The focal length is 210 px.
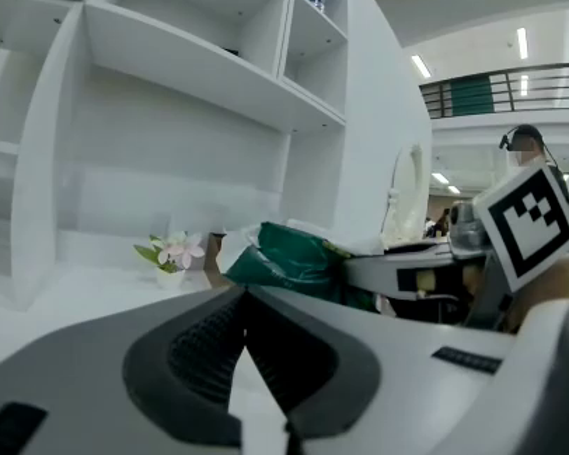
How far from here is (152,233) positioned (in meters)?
0.532

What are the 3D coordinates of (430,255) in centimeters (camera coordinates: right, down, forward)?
(11.7, 2.6, 16.2)

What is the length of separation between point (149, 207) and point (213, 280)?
0.889ft

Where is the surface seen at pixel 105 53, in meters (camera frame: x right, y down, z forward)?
(-0.372, -0.363, 0.251)

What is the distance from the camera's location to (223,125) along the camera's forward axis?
59.0cm

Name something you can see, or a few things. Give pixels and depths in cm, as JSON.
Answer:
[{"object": "pack", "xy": [285, 256], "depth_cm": 19.3}]

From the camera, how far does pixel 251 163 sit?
0.690m

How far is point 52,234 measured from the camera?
290 millimetres

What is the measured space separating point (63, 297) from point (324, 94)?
86.9 centimetres

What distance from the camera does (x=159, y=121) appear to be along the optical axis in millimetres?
463

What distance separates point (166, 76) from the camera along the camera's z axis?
370 mm

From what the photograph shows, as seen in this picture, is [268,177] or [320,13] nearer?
[320,13]

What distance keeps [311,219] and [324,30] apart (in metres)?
0.621

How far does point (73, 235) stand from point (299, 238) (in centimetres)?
52.2

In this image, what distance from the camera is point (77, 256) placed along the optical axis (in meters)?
0.364

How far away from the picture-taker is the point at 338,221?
2.112 ft

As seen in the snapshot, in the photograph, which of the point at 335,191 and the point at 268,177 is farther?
the point at 268,177

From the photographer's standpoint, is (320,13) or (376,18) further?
(376,18)
